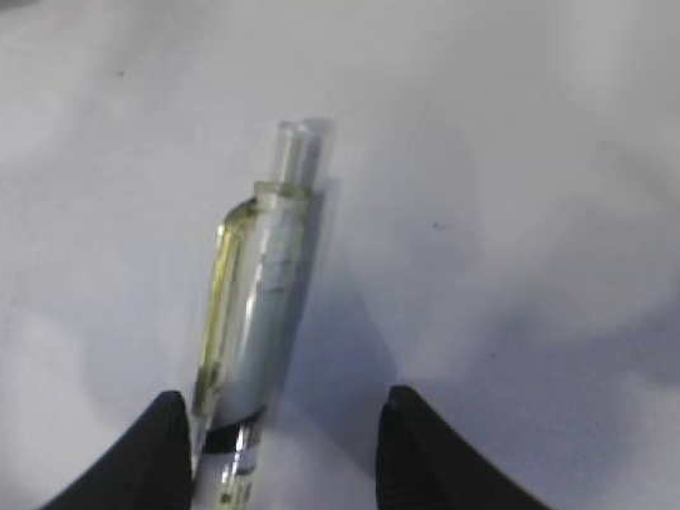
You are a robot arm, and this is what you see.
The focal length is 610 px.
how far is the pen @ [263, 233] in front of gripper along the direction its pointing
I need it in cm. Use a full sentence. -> The approach-axis offset between the TCP and the pen is 0.8cm.
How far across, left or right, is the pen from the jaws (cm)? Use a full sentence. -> I need to move sideways to line up with the pen, and the move is 0.3cm left.
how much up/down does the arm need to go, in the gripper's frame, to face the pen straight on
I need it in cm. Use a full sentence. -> In the gripper's frame, the pen's up/down displacement from the approach line is 3.3cm up.
